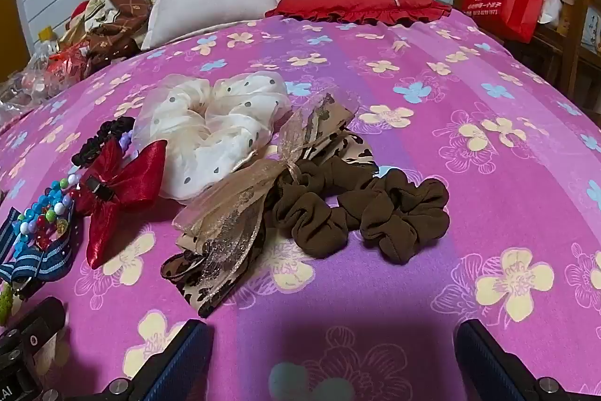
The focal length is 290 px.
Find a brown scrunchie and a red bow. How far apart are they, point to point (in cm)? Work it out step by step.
Brown scrunchie: at (401, 216), depth ≈ 12.6 cm
Red bow: at (129, 188), depth ≈ 12.8 cm
Difference across the image ≈ 14.1 cm
Depth difference = 12.8 - 12.6 = 0.2 cm
Straight-line distance = √(difference across the image² + depth difference²) = √(14.1² + 0.2²) = 14.1 cm
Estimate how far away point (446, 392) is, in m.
0.10
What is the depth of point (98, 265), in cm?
13.0
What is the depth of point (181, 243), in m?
0.11
